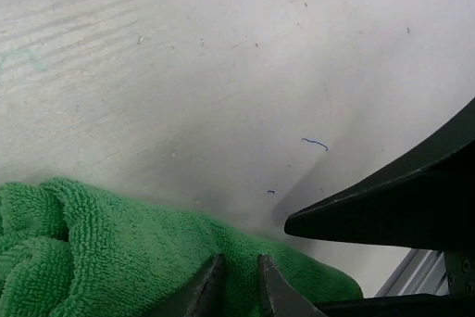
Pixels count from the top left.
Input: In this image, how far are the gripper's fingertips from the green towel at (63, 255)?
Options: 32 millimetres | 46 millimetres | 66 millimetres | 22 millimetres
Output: 66 millimetres
